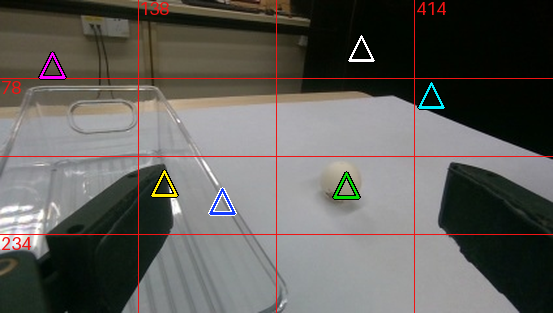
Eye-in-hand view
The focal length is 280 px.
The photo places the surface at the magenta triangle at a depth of 117.1 cm.
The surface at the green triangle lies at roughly 25.8 cm from the camera.
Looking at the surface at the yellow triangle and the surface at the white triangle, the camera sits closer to the surface at the yellow triangle.
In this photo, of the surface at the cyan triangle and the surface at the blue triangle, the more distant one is the surface at the cyan triangle.
